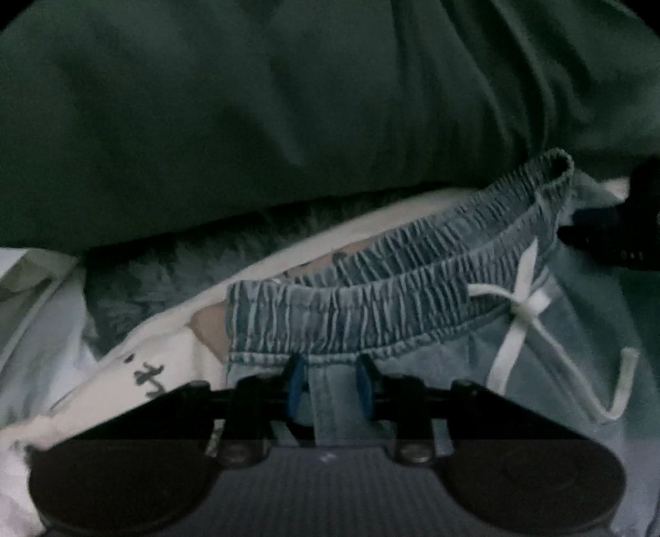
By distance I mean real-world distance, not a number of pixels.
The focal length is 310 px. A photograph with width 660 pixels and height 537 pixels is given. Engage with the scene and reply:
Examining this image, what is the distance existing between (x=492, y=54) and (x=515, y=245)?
0.131 metres

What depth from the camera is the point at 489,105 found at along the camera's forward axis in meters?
0.152

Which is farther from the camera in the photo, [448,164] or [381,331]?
[448,164]

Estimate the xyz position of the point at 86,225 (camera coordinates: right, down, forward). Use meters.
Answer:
(-0.134, -0.035, 0.125)

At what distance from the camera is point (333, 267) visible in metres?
0.175

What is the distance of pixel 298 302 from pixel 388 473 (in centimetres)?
11.1

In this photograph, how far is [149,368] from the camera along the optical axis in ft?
0.463

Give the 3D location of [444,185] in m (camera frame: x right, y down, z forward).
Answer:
(0.093, -0.086, 0.232)

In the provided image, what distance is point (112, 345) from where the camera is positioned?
0.161 m

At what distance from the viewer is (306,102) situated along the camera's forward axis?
12.2 cm

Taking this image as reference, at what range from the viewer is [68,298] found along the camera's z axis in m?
0.156

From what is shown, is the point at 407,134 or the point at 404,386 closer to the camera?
the point at 404,386

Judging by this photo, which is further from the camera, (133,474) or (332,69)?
(332,69)

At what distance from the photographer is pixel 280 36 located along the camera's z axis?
0.094 meters

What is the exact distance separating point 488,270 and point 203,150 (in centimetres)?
17.4

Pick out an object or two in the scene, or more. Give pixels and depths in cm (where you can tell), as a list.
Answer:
- denim shorts [412,313]: 16.1 cm
- white drawstring bow [524,305]
- big dark green fabric mass [288,103]: 12.0 cm
- white printed cloth [164,351]: 15.0 cm

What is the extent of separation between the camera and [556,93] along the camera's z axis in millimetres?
152

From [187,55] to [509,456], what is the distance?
167 millimetres
